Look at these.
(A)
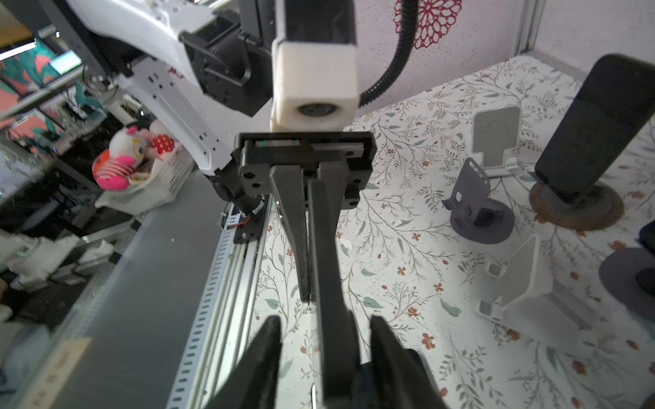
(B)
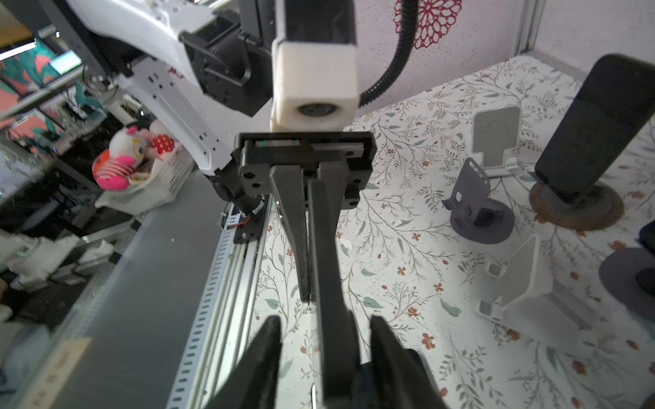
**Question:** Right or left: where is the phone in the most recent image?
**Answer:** right

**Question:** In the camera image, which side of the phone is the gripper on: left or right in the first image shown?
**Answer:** left

